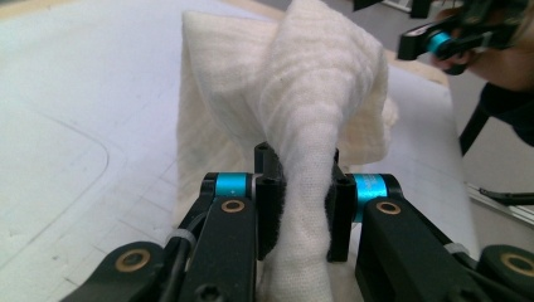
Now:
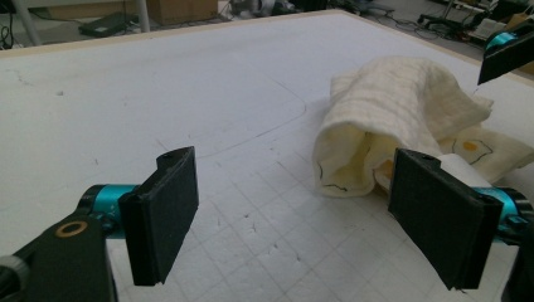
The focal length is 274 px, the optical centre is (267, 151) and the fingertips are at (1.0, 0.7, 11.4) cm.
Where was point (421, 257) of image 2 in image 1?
out of view
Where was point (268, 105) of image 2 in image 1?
[48, 171]
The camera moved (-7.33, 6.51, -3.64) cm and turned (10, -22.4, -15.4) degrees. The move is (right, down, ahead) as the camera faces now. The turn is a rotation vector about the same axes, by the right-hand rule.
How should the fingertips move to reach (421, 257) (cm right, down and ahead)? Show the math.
In image 1: out of view, so can't triangulate
Depth ≈ 16.0 cm
Right of the camera ≈ 9.1 cm
Down from the camera ≈ 6.3 cm
From the fingertips = (right, down, depth) − fingertips = (9.1, 6.3, 16.0) − (1.0, 0.7, 11.4) = (8.1, 5.6, 4.6) cm
Would closing now pinch that exact spot? no
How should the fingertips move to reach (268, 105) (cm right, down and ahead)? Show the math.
In image 1: (48, 171)
Lens distortion: small
Without the rotation = (48, 171) rotated by (-10, 22.4, 15.4) degrees = (181, 175)
Shift in x = 181 − 268 = -87 px
Pixels from centre = 181 − 267 = -86 px
Depth = (focal length × move right − pixels from centre × move ahead) ÷ shift = (274 × (-7.33) − (-86) × (-3.64)) ÷ (-87) = (-2008.42 − 313.04) ÷ (-87) = -2321.46 ÷ (-87) = 26.7 cm
Right of the camera = (x − centre x) × depth ÷ focal length = (268 − 267) × 26.7 ÷ 274 = 0.1 cm
Down from the camera = (y − centre y) × depth ÷ focal length = (105 − 151) × 26.7 ÷ 274 = -4.5 cm
From the fingertips = (right, down, depth) − fingertips = (0.1, -4.5, 26.7) − (1.0, 0.7, 11.4) = (-0.9, -5.2, 15.3) cm
Would closing now pinch that exact spot? no
